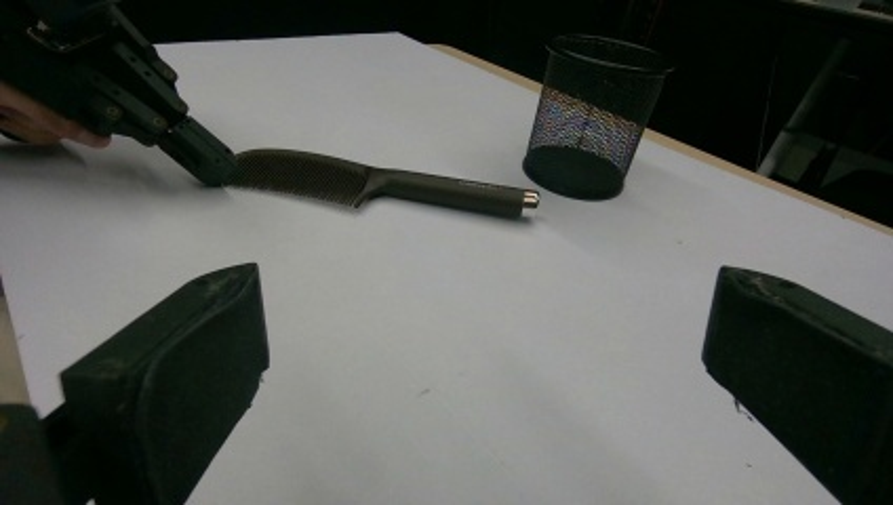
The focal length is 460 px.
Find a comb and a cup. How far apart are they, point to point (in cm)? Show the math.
Comb: pixel (323, 177), depth ≈ 30.6 cm
Cup: pixel (603, 83), depth ≈ 29.5 cm
Gap across the image ≈ 19.3 cm
Depth gap = 30.6 - 29.5 = 1.1 cm
Total distance = √(gap across the image² + depth gap²) = √(19.3² + 1.1²) = 19.3 cm
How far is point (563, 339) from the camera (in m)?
0.226
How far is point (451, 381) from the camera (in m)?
0.198
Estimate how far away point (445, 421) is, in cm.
18.2
